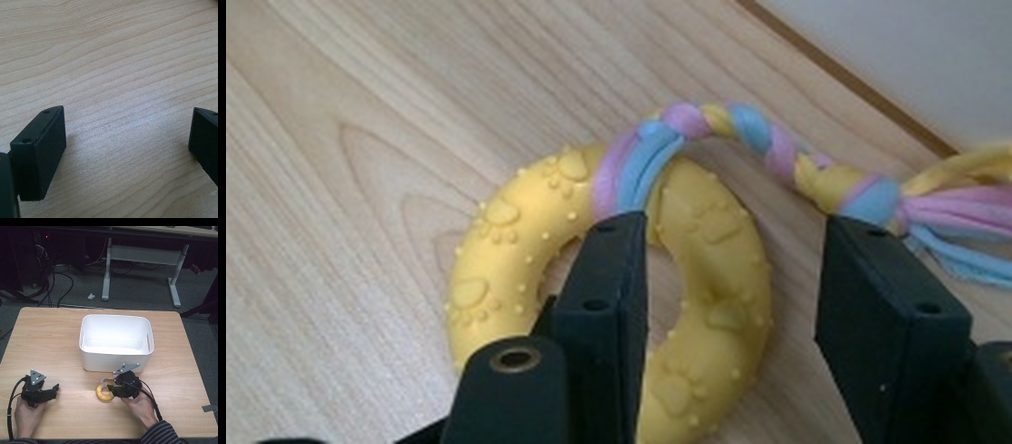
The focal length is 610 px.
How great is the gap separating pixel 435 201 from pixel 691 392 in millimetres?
83

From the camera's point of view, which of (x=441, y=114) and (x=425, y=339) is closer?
(x=425, y=339)

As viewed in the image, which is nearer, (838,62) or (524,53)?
(838,62)

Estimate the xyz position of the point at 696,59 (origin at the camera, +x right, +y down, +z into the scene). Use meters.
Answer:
(0.021, -0.043, 0.162)

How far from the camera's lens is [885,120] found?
146mm

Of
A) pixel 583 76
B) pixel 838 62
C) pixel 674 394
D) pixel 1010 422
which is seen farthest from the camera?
pixel 583 76

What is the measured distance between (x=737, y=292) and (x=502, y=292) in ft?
0.158

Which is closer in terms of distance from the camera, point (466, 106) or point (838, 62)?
point (838, 62)

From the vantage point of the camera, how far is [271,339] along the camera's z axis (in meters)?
0.151

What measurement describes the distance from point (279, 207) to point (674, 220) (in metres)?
0.106

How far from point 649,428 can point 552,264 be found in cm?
3.9

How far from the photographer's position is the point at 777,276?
0.136 metres

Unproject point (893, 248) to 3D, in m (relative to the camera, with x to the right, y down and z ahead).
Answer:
(0.041, 0.004, 0.086)

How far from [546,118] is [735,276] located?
7.1 cm

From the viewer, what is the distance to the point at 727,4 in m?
0.167

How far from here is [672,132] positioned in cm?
13.2

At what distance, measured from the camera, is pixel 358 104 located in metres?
0.174

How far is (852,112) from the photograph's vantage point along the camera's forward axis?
148 millimetres

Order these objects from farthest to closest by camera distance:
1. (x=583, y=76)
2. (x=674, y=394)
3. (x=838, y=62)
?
(x=583, y=76) → (x=838, y=62) → (x=674, y=394)

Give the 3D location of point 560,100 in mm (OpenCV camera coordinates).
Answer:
(-15, -32, 164)

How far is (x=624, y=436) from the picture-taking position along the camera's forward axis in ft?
0.255

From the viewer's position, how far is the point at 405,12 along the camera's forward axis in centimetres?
18.5
